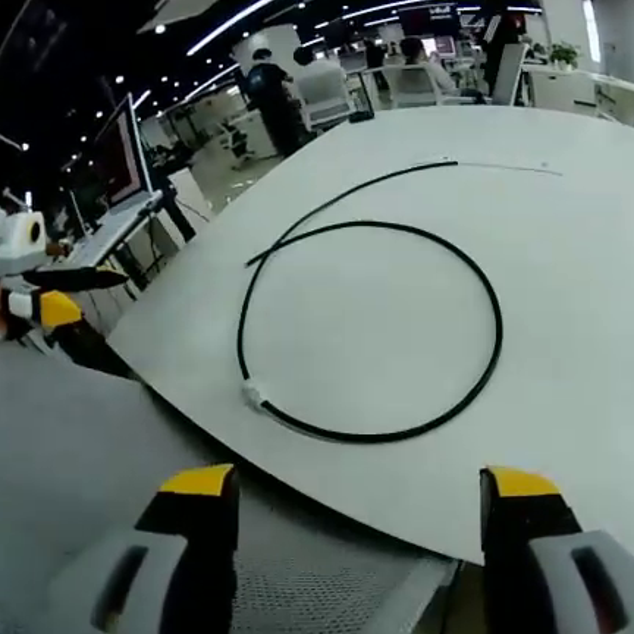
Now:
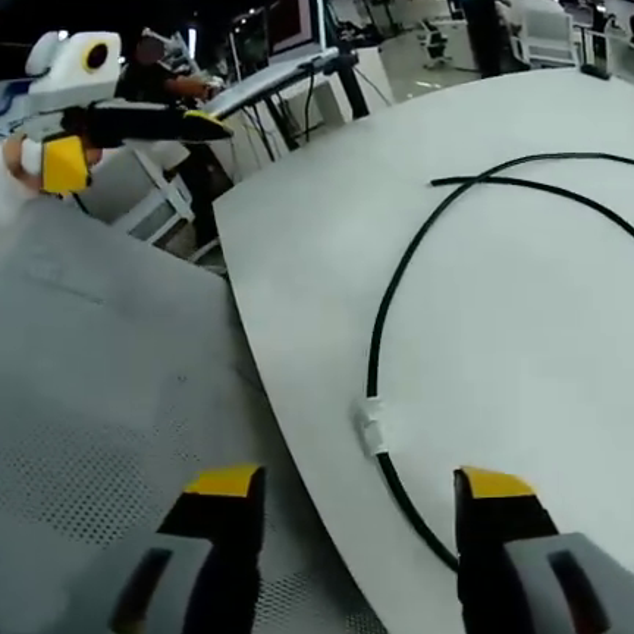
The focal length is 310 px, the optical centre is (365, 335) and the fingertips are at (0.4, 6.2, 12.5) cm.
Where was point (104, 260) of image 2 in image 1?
[60, 378]
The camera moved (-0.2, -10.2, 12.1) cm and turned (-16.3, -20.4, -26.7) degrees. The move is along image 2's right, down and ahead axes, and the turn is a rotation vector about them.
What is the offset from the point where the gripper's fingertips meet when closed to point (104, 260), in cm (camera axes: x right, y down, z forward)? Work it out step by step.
In image 1: (60, 378)
Lens distortion: too large to triangulate
Depth by eye ≈ 18.6 cm
Right of the camera ≈ -21.9 cm
Down from the camera ≈ -6.3 cm
From the fingertips = (right, down, depth) - fingertips = (-21.9, -6.3, 18.6) - (0.4, 6.2, 12.5) = (-22.3, -12.5, 6.1) cm
Would the fingertips close on that exact spot? no
